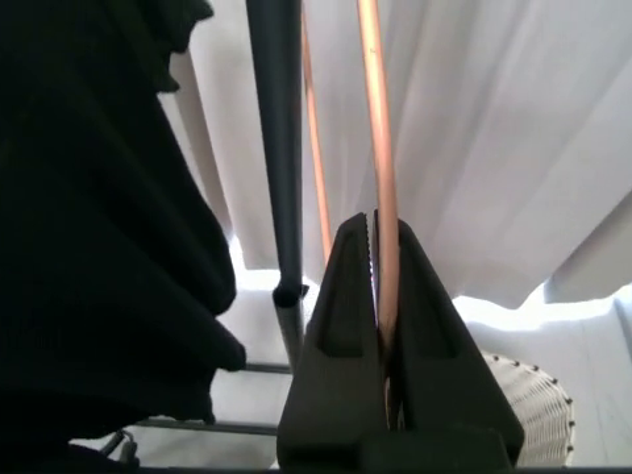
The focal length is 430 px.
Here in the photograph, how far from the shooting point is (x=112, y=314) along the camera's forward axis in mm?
363

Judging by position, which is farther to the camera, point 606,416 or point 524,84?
point 606,416

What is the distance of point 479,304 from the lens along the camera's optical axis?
117.7 cm

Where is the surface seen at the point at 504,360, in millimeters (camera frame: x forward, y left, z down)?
(718, -326, 213)

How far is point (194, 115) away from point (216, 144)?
63 millimetres

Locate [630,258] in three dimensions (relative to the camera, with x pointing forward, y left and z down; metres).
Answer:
(1.038, -0.799, 0.056)

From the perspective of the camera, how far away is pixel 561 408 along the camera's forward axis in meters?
0.645

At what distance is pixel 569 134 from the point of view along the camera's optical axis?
68.0 centimetres

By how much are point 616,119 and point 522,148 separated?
143 millimetres

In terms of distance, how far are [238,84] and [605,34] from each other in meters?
0.522

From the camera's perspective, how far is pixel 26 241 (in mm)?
277

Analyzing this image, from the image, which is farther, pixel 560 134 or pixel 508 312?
pixel 508 312

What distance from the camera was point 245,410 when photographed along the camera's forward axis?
101.4 centimetres

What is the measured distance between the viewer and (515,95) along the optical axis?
62.4 centimetres

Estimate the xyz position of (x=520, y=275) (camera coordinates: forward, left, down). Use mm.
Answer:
(1073, -528, 100)

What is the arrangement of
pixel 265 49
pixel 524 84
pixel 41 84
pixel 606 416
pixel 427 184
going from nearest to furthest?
1. pixel 265 49
2. pixel 41 84
3. pixel 524 84
4. pixel 427 184
5. pixel 606 416

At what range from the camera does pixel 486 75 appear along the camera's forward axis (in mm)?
598

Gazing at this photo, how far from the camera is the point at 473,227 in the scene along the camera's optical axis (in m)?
0.931

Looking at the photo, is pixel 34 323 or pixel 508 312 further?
pixel 508 312

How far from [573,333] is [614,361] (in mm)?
131

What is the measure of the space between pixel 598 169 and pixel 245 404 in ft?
2.966

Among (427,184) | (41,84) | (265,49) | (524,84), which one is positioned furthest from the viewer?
(427,184)
